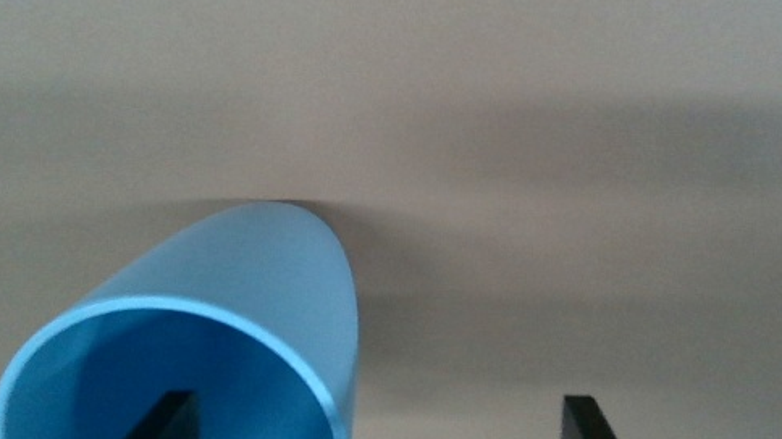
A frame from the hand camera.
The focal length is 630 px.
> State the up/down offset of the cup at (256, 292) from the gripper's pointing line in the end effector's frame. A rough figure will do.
Up by 37 mm.
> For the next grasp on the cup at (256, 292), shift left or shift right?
Left.
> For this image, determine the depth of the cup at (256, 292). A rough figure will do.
About 143 mm.
